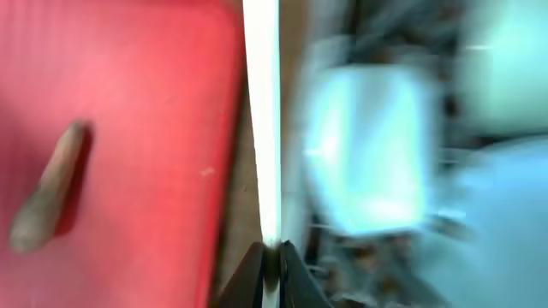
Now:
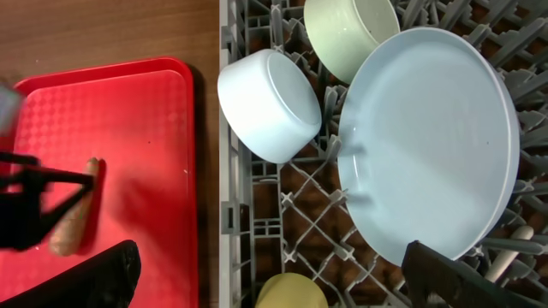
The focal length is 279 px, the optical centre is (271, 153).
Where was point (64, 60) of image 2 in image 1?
out of view
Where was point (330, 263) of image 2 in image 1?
out of view
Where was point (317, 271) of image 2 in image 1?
out of view
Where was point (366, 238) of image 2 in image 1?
out of view
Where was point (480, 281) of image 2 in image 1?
on the gripper
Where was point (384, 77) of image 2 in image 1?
out of view
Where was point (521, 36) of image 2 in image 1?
out of view
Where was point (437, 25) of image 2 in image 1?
out of view
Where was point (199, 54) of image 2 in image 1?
out of view
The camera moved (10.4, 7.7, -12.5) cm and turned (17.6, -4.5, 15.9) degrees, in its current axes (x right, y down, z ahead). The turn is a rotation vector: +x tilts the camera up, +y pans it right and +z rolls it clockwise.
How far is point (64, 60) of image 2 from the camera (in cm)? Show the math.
Match in image 1: out of view, so can't triangulate
Depth by eye ≈ 43.9 cm
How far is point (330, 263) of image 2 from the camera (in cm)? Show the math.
Match in image 1: out of view, so can't triangulate
Depth by eye ≈ 32.1 cm
